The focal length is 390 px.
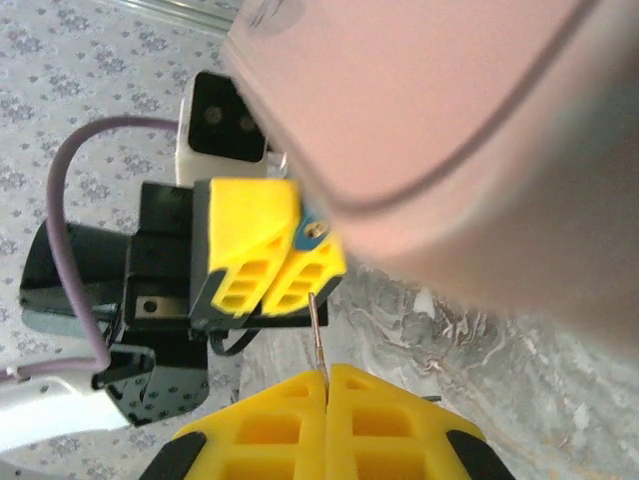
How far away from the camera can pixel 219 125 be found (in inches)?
7.75

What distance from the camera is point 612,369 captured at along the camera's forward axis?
13.6cm

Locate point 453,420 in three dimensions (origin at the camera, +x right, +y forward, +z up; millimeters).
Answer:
(23, 66, -31)

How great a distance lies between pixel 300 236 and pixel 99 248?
0.520ft

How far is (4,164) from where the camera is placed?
0.65 meters

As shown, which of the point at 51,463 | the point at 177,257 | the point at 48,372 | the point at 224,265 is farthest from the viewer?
the point at 51,463

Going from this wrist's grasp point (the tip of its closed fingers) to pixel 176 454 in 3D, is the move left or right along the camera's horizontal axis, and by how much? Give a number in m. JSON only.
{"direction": "left", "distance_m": 0.023}

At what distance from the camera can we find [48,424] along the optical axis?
27.4 cm

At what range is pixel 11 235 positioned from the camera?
2.160ft

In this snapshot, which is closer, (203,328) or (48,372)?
(203,328)

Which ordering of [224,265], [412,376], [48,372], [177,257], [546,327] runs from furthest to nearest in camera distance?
[48,372], [412,376], [177,257], [546,327], [224,265]

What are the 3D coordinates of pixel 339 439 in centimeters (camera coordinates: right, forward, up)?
(0.3, 6.1, -3.1)

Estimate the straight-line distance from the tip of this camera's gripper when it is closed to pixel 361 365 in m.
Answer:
0.22

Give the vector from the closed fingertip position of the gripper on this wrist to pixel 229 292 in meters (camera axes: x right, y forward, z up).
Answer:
(-0.036, 0.055, 0.016)

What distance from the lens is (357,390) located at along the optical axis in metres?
0.08

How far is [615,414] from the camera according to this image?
13.3 centimetres

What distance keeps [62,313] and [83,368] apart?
62mm

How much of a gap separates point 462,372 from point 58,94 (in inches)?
30.82

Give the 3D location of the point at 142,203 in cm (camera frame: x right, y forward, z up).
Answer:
(-8.2, 17.8, 1.7)

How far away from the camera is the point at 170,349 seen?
0.877 ft

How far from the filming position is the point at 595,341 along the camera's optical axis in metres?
0.14

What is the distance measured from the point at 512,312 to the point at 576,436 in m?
0.05

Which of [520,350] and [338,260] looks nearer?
[338,260]

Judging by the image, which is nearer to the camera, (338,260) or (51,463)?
(338,260)

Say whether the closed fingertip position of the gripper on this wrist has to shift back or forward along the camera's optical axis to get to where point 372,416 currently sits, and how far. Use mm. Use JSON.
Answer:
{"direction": "back", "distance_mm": 22}

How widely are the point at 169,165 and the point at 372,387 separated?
2.462 feet

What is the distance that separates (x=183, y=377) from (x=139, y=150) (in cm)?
58.1
